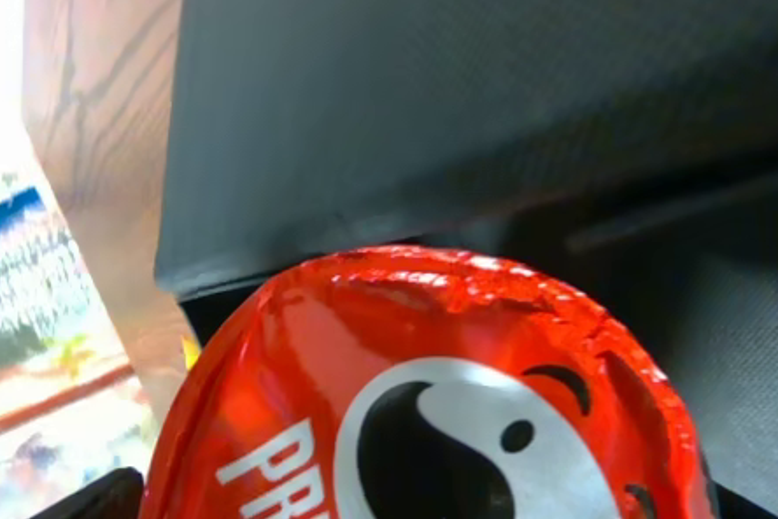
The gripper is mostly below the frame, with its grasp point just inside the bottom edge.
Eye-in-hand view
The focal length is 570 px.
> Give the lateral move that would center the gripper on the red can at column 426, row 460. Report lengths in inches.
right 0.2 inches
